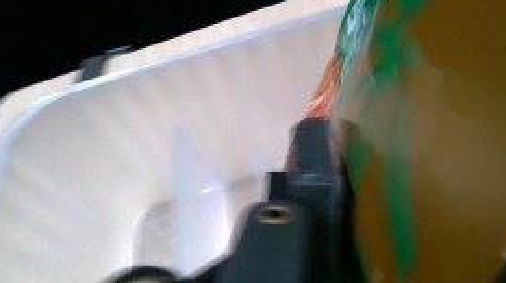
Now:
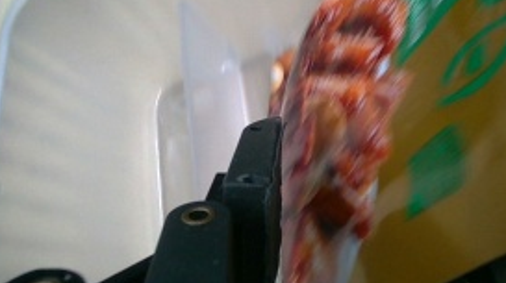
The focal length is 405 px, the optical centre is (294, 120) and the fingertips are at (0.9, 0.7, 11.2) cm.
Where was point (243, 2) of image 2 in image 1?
[233, 126]
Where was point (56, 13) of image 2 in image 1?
[53, 131]
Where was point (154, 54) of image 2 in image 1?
[142, 174]
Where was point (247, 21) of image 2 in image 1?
[235, 143]
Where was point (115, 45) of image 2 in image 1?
[106, 163]
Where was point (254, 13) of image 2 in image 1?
[243, 136]
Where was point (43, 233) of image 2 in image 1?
out of view
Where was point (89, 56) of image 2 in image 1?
[79, 173]
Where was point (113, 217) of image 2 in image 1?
out of view
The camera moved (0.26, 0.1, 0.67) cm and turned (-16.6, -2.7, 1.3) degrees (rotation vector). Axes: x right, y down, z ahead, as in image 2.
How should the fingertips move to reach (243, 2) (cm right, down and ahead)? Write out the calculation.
Same point in image 1: (233, 126)
Lens distortion: small
Corrected for the turn = (233, 126) rotated by (16.6, 2.7, -1.3) degrees = (249, 7)
Shift in x = 249 - 243 = 6 px, too small to triangulate
Depth by eye ≈ 19.2 cm
Right of the camera = (x - centre x) * depth / focal length = (243 - 294) * 19.2 / 405 = -2.4 cm
Down from the camera = (y - centre y) * depth / focal length = (2 - 120) * 19.2 / 405 = -5.6 cm
From the fingertips = (right, down, depth) - fingertips = (-2.4, -5.6, 19.2) - (0.9, 0.7, 11.2) = (-3.3, -6.3, 8.0) cm
Would closing now pinch that exact spot? no
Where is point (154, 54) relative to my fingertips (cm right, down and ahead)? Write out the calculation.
Same point in image 1: (142, 174)
Lens distortion: small, but the point shifts too little to triangulate reliably
Depth by eye ≈ 21.0 cm
Right of the camera = (x - centre x) * depth / focal length = (154 - 294) * 21.0 / 405 = -7.3 cm
Down from the camera = (y - centre y) * depth / focal length = (54 - 120) * 21.0 / 405 = -3.4 cm
From the fingertips = (right, down, depth) - fingertips = (-7.3, -3.4, 21.0) - (0.9, 0.7, 11.2) = (-8.2, -4.1, 9.8) cm
Would closing now pinch that exact spot? no
